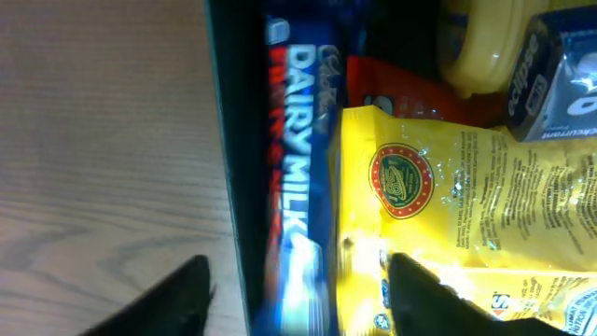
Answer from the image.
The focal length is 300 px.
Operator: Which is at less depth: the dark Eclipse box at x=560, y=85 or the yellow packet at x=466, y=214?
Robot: Comparing the dark Eclipse box at x=560, y=85 with the yellow packet at x=466, y=214, the nearer to the camera is the dark Eclipse box.
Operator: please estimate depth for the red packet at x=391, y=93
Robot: Seen from the camera, the red packet at x=391, y=93 lies at a depth of 5.5 inches.
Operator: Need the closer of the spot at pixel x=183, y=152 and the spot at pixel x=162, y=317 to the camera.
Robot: Of the two, the spot at pixel x=183, y=152 and the spot at pixel x=162, y=317, the one nearest the camera is the spot at pixel x=162, y=317.
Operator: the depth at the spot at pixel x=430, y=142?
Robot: Along the camera's viewing axis, the spot at pixel x=430, y=142 is 4.5 inches out.
